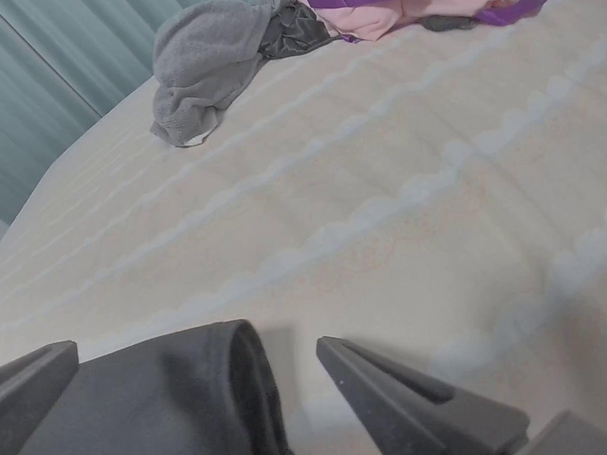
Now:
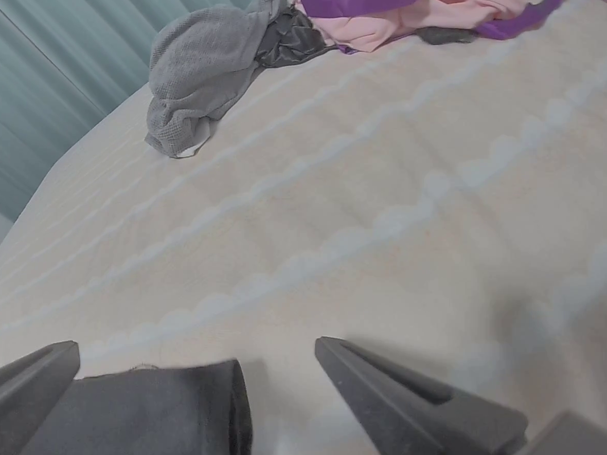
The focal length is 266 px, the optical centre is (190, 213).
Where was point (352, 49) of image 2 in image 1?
[356, 38]
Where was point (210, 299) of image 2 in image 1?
[233, 279]
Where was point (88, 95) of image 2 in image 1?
[86, 99]
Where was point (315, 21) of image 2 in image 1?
[319, 12]
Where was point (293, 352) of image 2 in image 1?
[332, 323]
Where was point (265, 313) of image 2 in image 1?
[296, 287]
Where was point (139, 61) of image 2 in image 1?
[137, 63]
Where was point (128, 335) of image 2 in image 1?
[143, 324]
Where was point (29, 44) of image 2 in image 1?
[25, 46]
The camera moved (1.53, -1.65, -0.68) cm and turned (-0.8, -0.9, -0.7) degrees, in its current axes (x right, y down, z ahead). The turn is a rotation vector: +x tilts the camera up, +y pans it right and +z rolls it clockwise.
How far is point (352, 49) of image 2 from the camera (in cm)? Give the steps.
Match in image 1: (356, 38)
Lens distortion: too large to triangulate
Depth by eye ≈ 23.3 cm
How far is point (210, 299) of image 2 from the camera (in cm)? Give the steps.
Match in image 1: (233, 279)
Lens distortion: small
With the camera's turn undone = (233, 279) rotated by (0.8, 0.9, 0.7) degrees = (236, 276)
Parallax in x = 236 - 210 = 26 px
Pixels from centre = 236 - 190 = 46 px
Depth = (focal length × move right - pixels from centre × move ahead) / parallax = (266 × 1.53 - 46 × (-0.68)) / 26 = (406.98 - (-31.28)) / 26 = 438.26 / 26 = 16.9 cm
